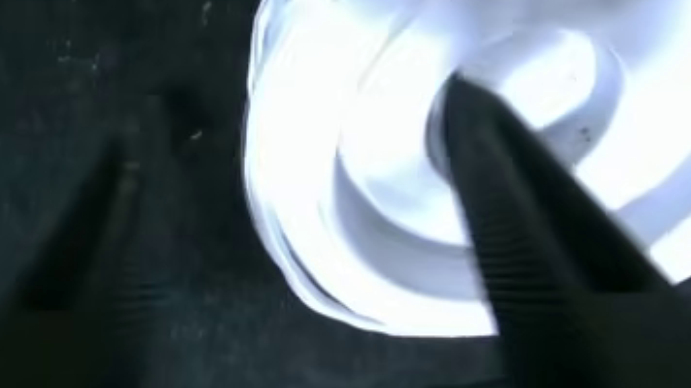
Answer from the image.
The camera sees the spot at 393,315 at a depth of 0.13 m.
The camera sees the spot at 127,8 at a depth of 0.11 m.
As for the spot at 327,16 and the spot at 6,8, the farther away is the spot at 6,8.
The direct distance between the spot at 393,315 and the spot at 164,260 works out to 0.06 m.
Between the spot at 327,16 and the spot at 224,109, the distance is 0.05 m.
Seen from the camera, of the spot at 164,260 and the spot at 224,109 the further one is the spot at 164,260.
From where the picture was taken, the spot at 94,144 is about 0.13 m away.
